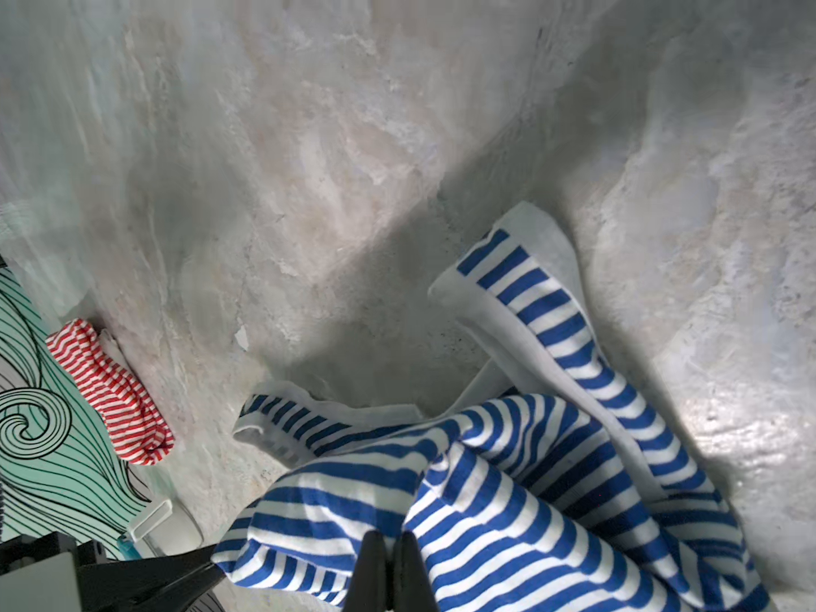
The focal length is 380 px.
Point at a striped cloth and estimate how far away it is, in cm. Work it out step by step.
Location: (141, 436)
Edge pixels: (66, 323), (157, 461)
Size in pixels = sqrt((157 - 66)^2 + (461 - 323)^2) = 165 px
True size: about 19.2 cm
Depth = focal length * true size / size in pixels = 380 * 19.2 / 165 = 44.2 cm
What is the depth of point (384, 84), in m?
0.14
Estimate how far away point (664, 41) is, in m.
0.09
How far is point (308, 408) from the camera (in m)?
0.22
